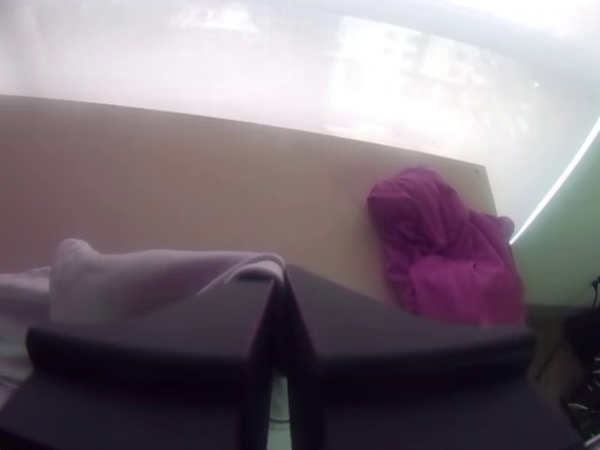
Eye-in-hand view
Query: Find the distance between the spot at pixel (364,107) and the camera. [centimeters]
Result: 70
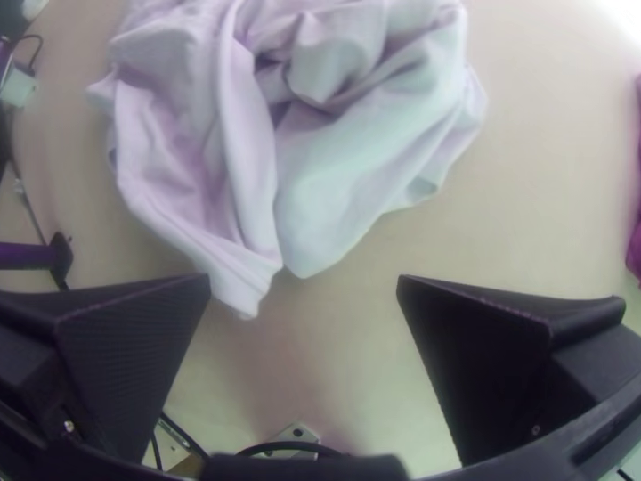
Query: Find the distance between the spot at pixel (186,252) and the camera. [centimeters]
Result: 15
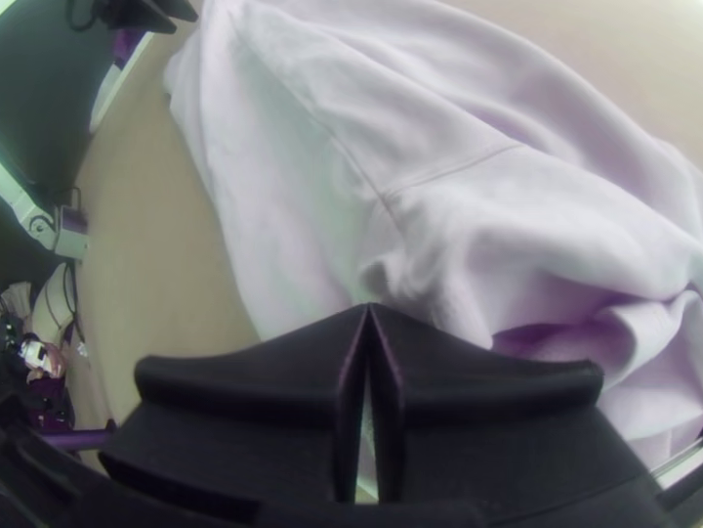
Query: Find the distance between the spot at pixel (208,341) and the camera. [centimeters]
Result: 23
